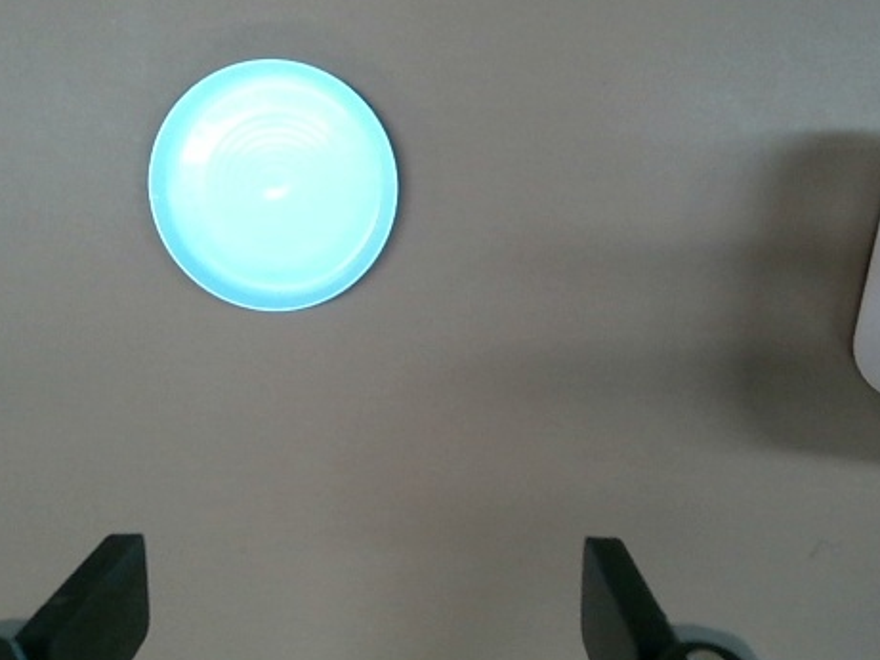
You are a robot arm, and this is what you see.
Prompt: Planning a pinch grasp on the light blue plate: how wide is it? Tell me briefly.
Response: The estimated width of the light blue plate is 18.6 cm.

